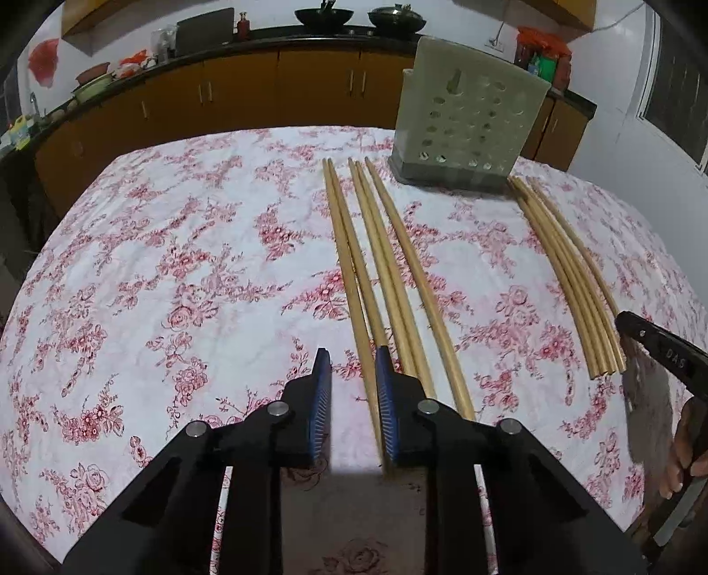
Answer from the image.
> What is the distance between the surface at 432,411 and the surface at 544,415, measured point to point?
approx 10.4cm
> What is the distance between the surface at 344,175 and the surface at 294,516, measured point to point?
approx 26.4cm
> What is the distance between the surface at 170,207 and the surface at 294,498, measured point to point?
approx 24.7cm
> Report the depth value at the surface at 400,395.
8.7cm from the camera.
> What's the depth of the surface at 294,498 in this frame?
Its depth is about 9.1cm.
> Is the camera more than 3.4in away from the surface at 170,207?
Yes
